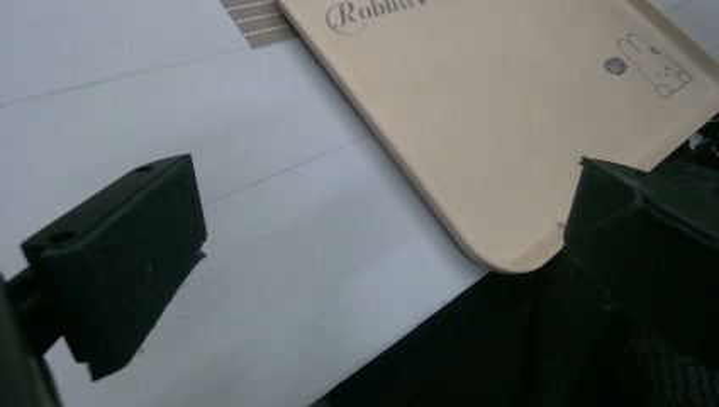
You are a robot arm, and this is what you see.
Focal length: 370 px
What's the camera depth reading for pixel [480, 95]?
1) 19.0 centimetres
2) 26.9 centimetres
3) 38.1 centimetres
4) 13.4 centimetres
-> 2
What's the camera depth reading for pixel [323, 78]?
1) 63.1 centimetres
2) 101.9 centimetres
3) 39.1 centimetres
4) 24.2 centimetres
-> 4
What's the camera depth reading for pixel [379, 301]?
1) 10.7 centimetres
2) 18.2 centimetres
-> 2
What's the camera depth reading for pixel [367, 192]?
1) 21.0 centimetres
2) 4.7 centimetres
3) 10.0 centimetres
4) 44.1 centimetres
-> 1
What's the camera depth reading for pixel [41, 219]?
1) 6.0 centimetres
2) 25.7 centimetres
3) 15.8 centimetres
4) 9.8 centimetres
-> 3
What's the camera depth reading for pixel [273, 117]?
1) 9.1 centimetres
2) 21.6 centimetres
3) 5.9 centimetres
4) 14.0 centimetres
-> 2
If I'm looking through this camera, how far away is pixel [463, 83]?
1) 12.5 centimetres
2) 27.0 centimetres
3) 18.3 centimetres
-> 2
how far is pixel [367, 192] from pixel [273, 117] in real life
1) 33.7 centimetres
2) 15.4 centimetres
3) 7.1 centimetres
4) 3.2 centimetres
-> 3
